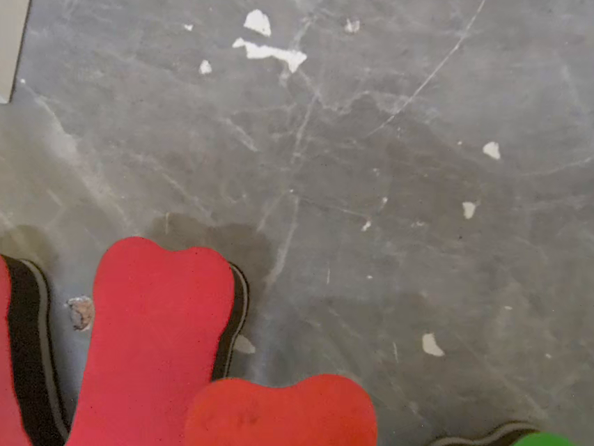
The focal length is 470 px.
Q: I'd like the distance from the camera to the grey tabletop at 535,149. Report lengths in cm.
A: 14.3 centimetres.
Q: Can you tell if the point at 575,163 is more than 20 centimetres away from the camera?
A: No.
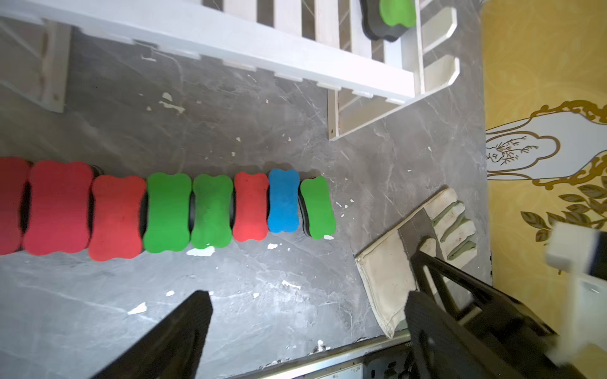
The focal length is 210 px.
Q: I'd like the distance from the camera to the bench at 263,311. Report lengths in cm.
A: 25.1 centimetres.
Q: Can you tell if the point at 253,311 is more than 10 centimetres away from the camera?
A: Yes.
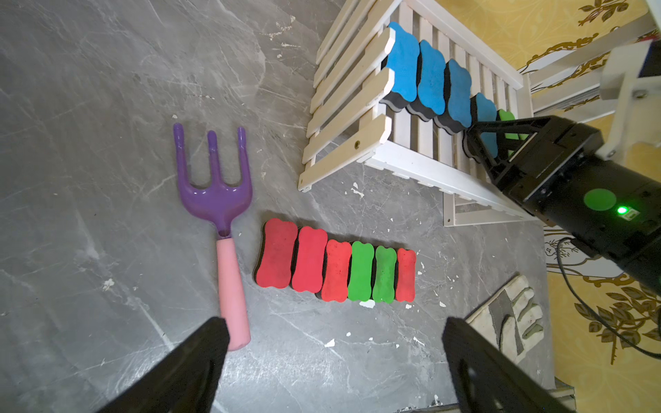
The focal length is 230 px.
Q: I'd like the distance from the camera to the pink handle at 233,296. Report lengths in cm.
A: 23.2 centimetres.
Q: Can you tell if the point at 248,223 is more than 21 centimetres away from the camera?
A: Yes.
